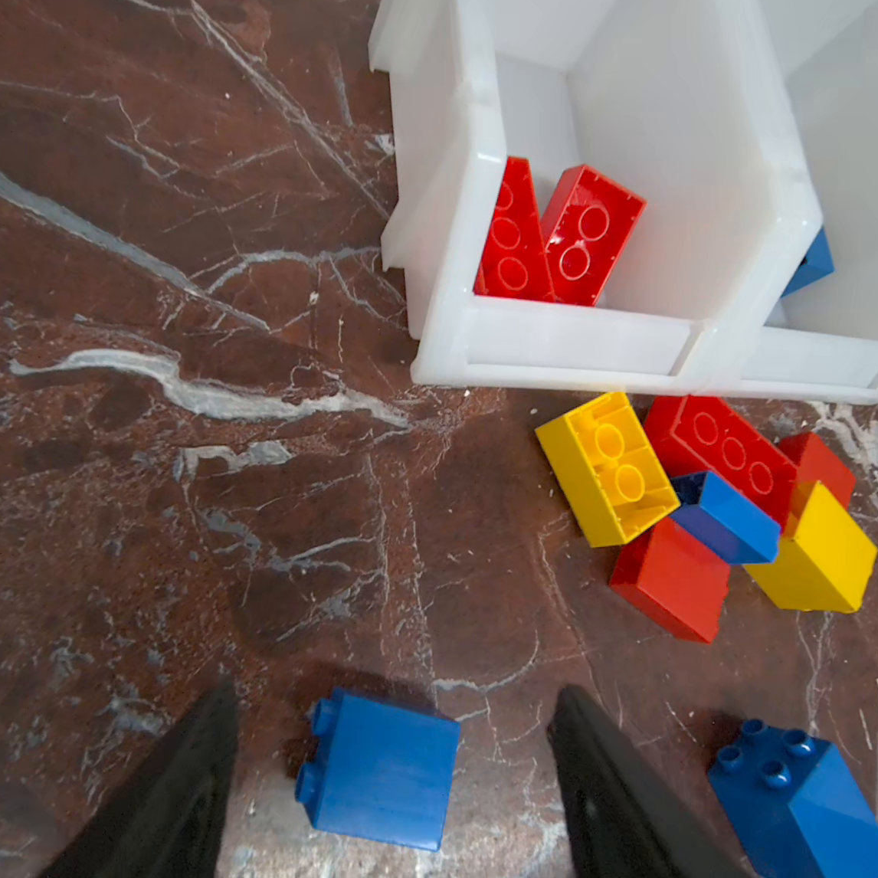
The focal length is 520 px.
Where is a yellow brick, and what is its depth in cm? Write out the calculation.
Position in the image: (604, 460)
Endpoints: (564, 494), (652, 450)
Apparent size = sqrt((652 - 564)**2 + (494 - 450)**2) = 98 px
Real size ~ 3.8 cm
Distance = focal length * real size / apparent size = 520 * 3.8 / 98 = 20.2 cm
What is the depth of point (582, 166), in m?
0.205
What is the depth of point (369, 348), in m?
0.196
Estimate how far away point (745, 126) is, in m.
0.178
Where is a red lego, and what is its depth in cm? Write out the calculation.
Position in the image: (669, 575)
Endpoints: (650, 617), (705, 546)
Apparent size = sqrt((705 - 650)**2 + (617 - 546)**2) = 90 px
Real size ~ 3.5 cm
Distance = focal length * real size / apparent size = 520 * 3.5 / 90 = 20.2 cm
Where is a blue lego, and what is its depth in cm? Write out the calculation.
Position in the image: (374, 786)
Endpoints: (315, 756), (451, 782)
Apparent size = sqrt((451 - 315)**2 + (782 - 756)**2) = 138 px
Real size ~ 4.1 cm
Distance = focal length * real size / apparent size = 520 * 4.1 / 138 = 15.4 cm
